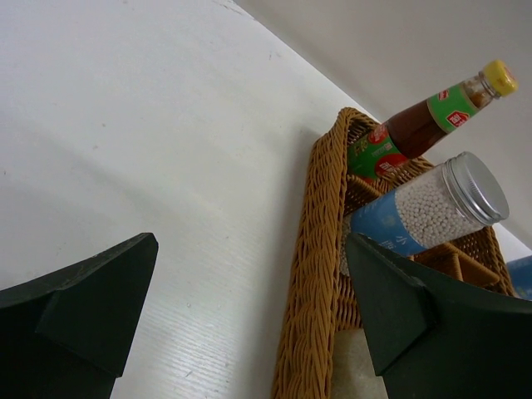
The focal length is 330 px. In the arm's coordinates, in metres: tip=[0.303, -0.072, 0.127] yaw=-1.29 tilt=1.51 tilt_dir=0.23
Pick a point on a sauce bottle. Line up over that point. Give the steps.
Sauce bottle: pixel (424, 116)
Where the gripper would land: (162, 305)
Error right in the picture ≈ 0.184 m
Error up in the picture ≈ 0.181 m
Picture right, in the arm's axes = (cos(yaw), sin(yaw)) = (cos(-1.29), sin(-1.29)) = (0.277, -0.961)
Picture up, in the arm's axes = (-sin(yaw), cos(yaw)) = (0.961, 0.277)
Move = error right × picture right + error up × picture up = 0.184 × (0.277, -0.961) + 0.181 × (0.961, 0.277) = (0.225, -0.127) m
Goal = tip + move = (0.303, -0.072) + (0.225, -0.127) = (0.528, -0.199) m
Length of the move = √(0.225² + (-0.127)²) = 0.258 m
Lined up to begin with (within 0.02 m)? 0.258 ≥ 0.02, so no
